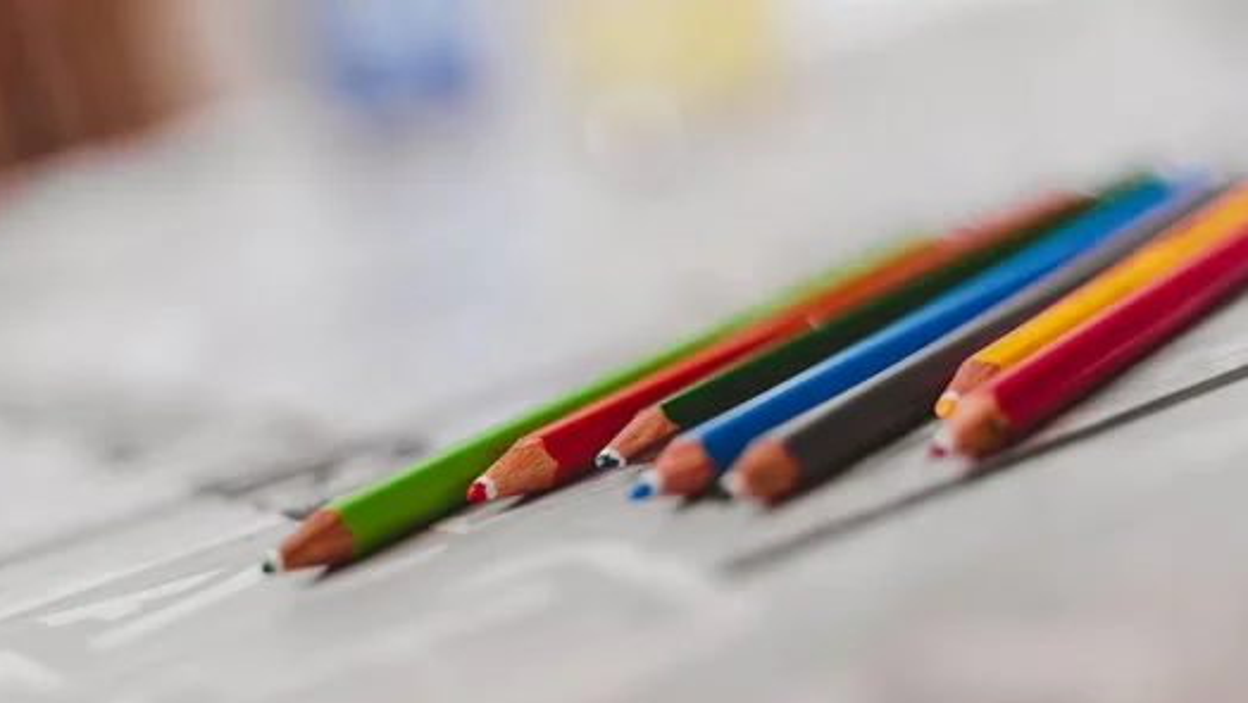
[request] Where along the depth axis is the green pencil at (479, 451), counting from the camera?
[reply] 41.5 centimetres, roughly.
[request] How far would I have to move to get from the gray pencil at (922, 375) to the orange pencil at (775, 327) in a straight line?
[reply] It's about 4.7 centimetres.
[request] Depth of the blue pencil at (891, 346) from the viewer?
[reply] The blue pencil at (891, 346) sits about 41.9 centimetres away.
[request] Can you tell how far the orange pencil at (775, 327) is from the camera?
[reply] The camera is 44.7 centimetres from the orange pencil at (775, 327).
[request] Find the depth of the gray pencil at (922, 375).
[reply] About 40.7 centimetres from the camera.
